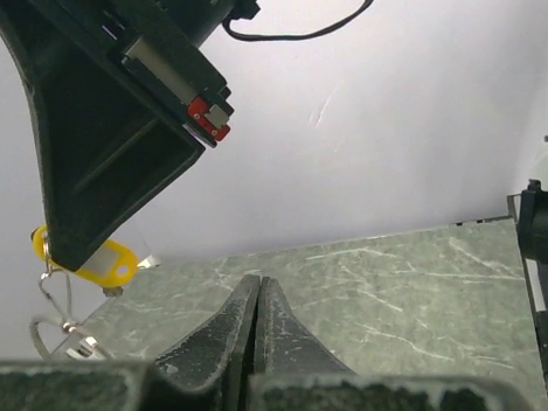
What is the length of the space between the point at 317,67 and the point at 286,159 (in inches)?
6.33

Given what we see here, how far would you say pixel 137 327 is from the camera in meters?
0.72

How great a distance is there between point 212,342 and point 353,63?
63.9 centimetres

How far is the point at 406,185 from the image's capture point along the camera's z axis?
73.1 centimetres

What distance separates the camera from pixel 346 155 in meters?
0.74

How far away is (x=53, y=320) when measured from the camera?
776mm

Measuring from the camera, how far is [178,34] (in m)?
0.16

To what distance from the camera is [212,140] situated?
0.18 metres

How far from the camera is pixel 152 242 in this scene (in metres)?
0.98

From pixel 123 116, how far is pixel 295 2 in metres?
0.55

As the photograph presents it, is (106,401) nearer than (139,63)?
Yes

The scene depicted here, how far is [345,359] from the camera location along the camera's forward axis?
0.50 meters

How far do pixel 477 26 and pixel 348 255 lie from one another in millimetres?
357

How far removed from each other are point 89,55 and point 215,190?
2.321 feet

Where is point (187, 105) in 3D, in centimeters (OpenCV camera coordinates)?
(-3.2, -3.7, 17.3)

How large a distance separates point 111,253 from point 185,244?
29.62 inches

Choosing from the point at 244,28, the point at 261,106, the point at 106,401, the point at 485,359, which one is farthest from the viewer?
the point at 261,106

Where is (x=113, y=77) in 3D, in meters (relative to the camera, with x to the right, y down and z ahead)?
(-0.055, -0.044, 0.162)

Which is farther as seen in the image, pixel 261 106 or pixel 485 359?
pixel 261 106

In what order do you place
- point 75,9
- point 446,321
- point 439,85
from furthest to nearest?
point 439,85
point 446,321
point 75,9

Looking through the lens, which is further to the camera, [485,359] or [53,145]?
[485,359]

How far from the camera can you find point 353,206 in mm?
780

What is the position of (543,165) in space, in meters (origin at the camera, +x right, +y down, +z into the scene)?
(0.218, -0.033, 0.367)
